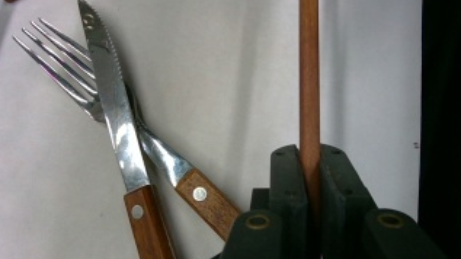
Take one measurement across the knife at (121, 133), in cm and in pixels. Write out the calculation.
Physical size ~ 1.2 cm
Endpoints: (110, 137), (135, 129)
Size in the image = sqrt((135 - 110)**2 + (137 - 129)**2) = 26 px
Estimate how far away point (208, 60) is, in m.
0.161
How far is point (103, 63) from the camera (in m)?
0.153
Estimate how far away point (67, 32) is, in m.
0.167
